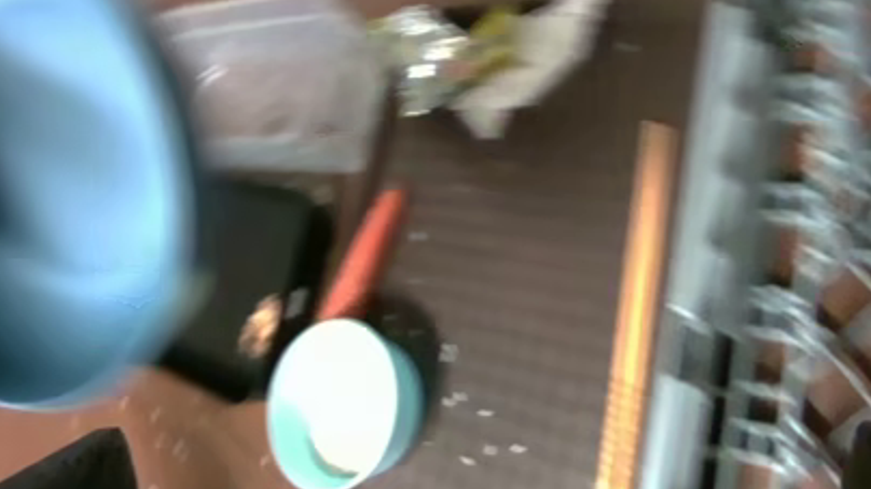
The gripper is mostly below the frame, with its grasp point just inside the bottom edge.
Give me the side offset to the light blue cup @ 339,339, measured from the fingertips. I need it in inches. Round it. 5 left
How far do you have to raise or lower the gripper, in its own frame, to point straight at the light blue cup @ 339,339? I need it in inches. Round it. 8 down
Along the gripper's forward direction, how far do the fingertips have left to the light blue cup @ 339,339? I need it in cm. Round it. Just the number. 36
